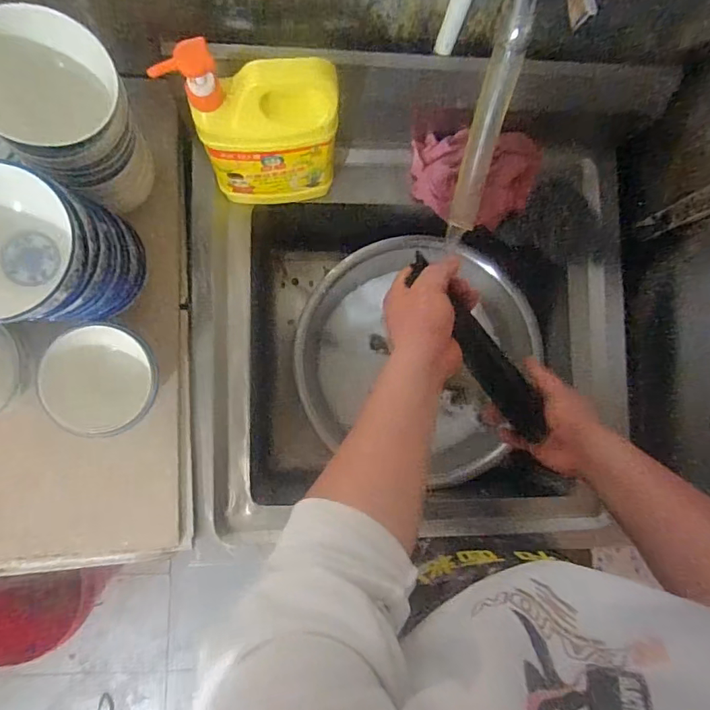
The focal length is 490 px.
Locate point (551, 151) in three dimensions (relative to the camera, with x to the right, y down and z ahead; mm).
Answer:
(267, -276, 661)

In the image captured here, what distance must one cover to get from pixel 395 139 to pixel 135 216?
0.360 metres

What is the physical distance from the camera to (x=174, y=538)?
60.4 cm

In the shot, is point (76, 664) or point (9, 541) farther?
point (76, 664)

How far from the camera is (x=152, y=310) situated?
24.04 inches

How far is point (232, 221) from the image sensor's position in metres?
0.637

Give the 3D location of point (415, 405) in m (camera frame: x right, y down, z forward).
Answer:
(0.053, 0.044, 0.427)

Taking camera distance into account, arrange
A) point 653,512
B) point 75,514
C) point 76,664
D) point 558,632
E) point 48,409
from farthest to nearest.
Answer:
point 76,664, point 75,514, point 48,409, point 653,512, point 558,632

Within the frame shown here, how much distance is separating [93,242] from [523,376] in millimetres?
459

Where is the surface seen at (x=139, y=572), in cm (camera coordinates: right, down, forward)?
(-57.7, 58.1, 129.8)

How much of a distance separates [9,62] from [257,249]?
0.451m

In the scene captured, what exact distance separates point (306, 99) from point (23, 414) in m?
0.490

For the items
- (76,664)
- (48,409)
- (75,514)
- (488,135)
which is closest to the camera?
(488,135)

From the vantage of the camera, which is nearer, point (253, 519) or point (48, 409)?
point (48, 409)

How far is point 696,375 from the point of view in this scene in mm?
644

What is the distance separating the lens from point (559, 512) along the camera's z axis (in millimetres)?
687

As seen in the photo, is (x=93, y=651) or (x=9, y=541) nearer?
(x=9, y=541)

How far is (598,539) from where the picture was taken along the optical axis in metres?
0.644

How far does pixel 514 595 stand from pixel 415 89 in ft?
1.962

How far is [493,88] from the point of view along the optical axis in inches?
13.87

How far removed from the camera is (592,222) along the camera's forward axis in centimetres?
68.6

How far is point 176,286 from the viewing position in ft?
2.056

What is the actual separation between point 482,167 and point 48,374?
1.620 ft
